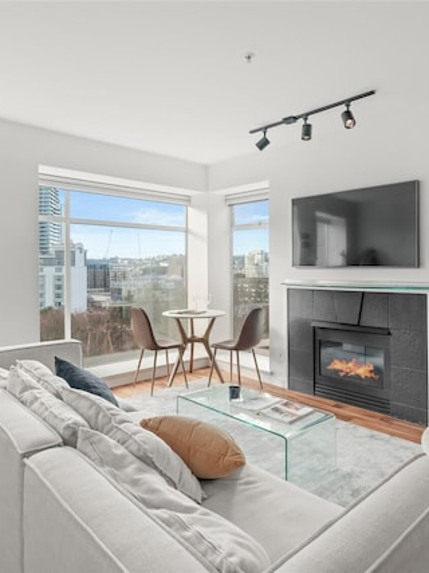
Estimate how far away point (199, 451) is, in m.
1.578
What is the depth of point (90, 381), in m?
2.143
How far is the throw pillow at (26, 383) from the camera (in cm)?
184.2
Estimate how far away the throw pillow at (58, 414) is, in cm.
150.4
